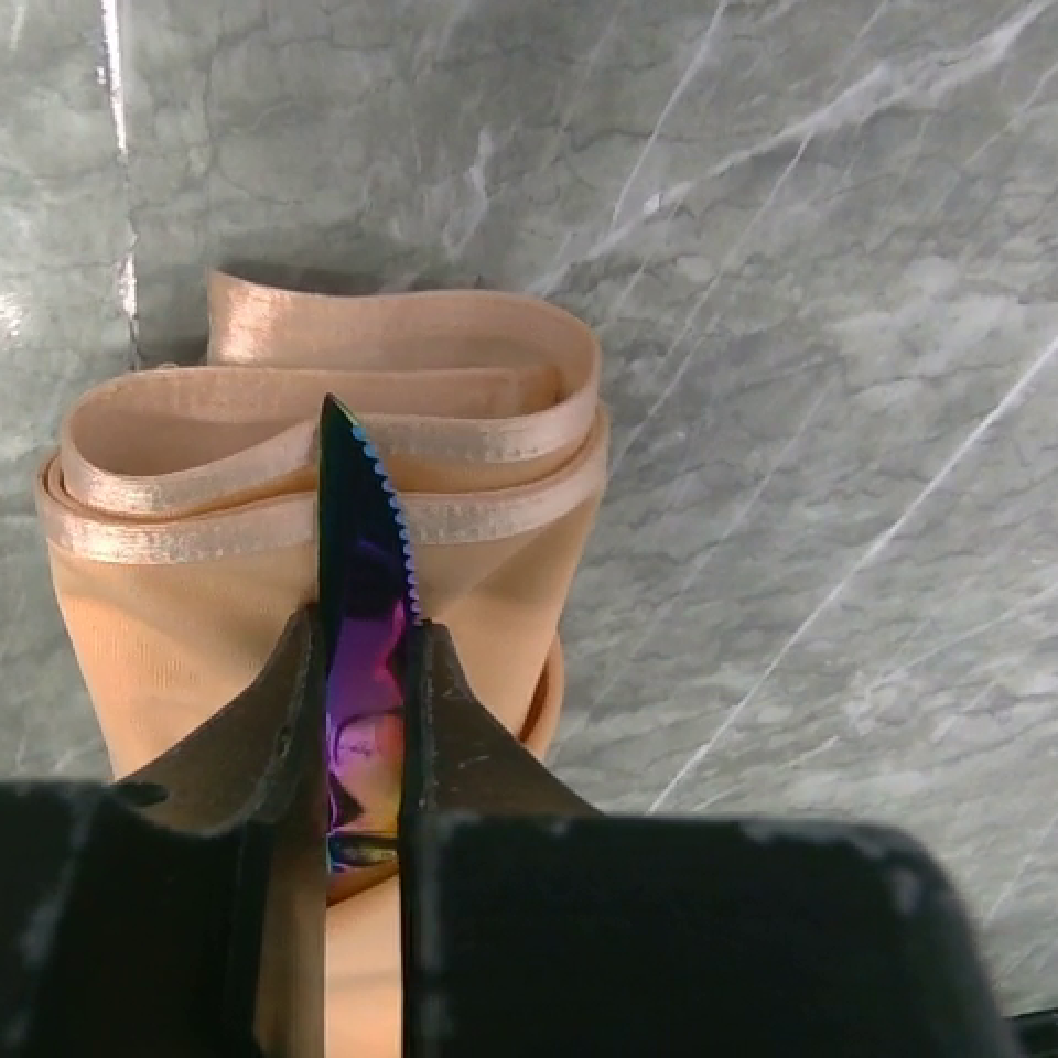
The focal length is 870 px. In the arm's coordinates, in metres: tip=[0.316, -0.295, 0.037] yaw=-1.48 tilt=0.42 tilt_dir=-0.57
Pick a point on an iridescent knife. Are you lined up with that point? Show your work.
Iridescent knife: at (366, 560)
Spot straight below the gripper: (354, 562)
Offset right in the picture ≈ -0.004 m
Offset up in the picture ≈ 0.022 m
Picture right, in the arm's axes = (cos(yaw), sin(yaw)) = (cos(-1.48), sin(-1.48)) = (0.091, -0.996)
Picture up, in the arm's axes = (-sin(yaw), cos(yaw)) = (0.996, 0.091)
Move = offset right × picture right + offset up × picture up = -0.004 × (0.091, -0.996) + 0.022 × (0.996, 0.091) = (0.022, 0.006) m
New position = tip + move = (0.316, -0.295) + (0.022, 0.006) = (0.338, -0.289) m
Distance to move = √(0.022² + 0.006²) = 0.023 m
Lined up (within 0.02 m)? 0.023 ≥ 0.02, so no
